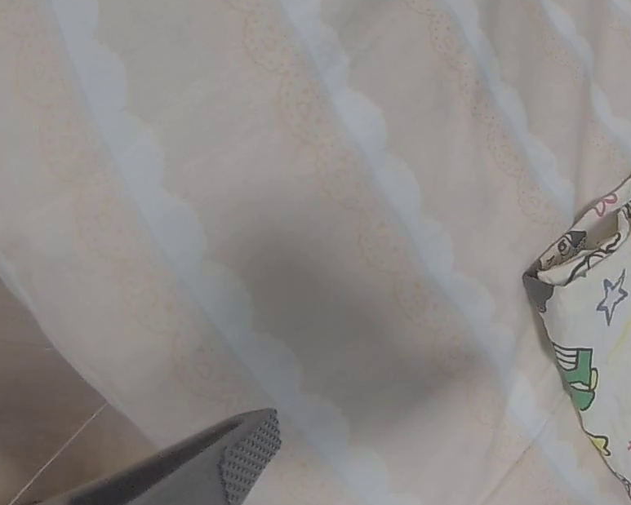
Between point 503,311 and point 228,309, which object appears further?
point 503,311

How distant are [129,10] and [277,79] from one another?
6.0 centimetres

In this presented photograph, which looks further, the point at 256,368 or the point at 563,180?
the point at 563,180

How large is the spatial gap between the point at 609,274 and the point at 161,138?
184 millimetres

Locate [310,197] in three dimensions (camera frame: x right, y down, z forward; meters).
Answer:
(-0.002, -0.020, 0.157)

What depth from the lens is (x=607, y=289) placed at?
0.508ft

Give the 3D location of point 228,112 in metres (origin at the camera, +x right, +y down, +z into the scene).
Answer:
(-0.032, -0.048, 0.150)

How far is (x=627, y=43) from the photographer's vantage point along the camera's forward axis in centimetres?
20.6

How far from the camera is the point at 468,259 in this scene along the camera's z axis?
17.3cm

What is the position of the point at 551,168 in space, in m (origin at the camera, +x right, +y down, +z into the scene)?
(0.116, -0.042, 0.186)

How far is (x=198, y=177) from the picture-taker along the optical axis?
0.486 feet

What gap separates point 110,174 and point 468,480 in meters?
0.185

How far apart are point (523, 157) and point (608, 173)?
6.5 cm

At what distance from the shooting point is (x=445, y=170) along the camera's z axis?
0.171 meters

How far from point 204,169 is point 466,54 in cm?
12.6

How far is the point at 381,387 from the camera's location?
0.162 m

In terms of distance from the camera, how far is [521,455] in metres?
0.177

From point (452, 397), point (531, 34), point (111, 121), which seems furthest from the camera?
point (531, 34)

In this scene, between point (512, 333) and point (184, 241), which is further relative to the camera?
point (512, 333)

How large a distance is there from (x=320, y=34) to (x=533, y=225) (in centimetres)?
12.8

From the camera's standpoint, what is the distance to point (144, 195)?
144mm

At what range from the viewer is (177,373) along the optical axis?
0.489 feet

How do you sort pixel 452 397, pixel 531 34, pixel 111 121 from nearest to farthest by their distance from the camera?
pixel 111 121 → pixel 452 397 → pixel 531 34
